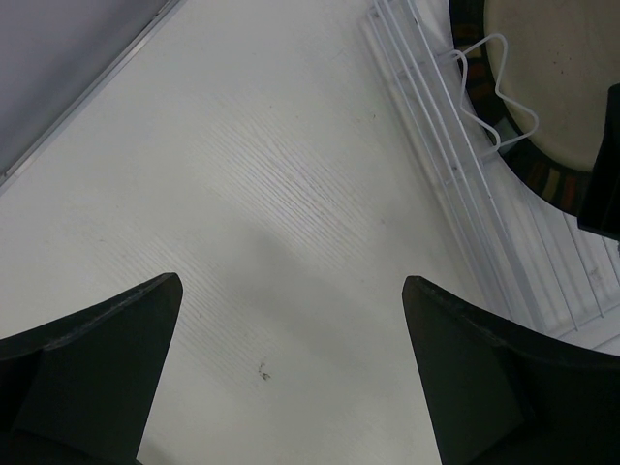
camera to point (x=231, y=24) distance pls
The depth is 34.4cm.
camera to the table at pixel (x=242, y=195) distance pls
The camera is 35.2cm from the table at pixel (x=242, y=195).
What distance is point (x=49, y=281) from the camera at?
Estimated at 33.8cm.
